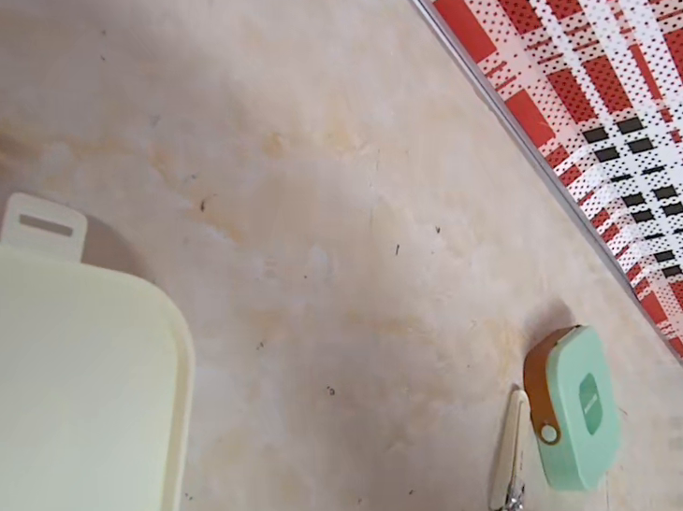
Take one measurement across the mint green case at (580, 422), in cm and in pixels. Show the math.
True span ≈ 12.5 cm
Endpoints: (572, 490), (592, 329)
Apparent span = √((592 - 572)² + (490 - 329)²) = 162 px
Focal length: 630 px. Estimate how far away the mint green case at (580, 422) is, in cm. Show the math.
Distance from the camera = focal length × true span / apparent span = 630 × 12.5 / 162 = 48.6 cm
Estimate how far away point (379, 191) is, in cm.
35.7
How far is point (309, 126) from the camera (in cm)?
31.7
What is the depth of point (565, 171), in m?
0.656
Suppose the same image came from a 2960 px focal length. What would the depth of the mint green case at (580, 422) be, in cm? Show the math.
Distance from the camera = focal length × true span / apparent span = 2960 × 12.5 / 162 = 228.4 cm
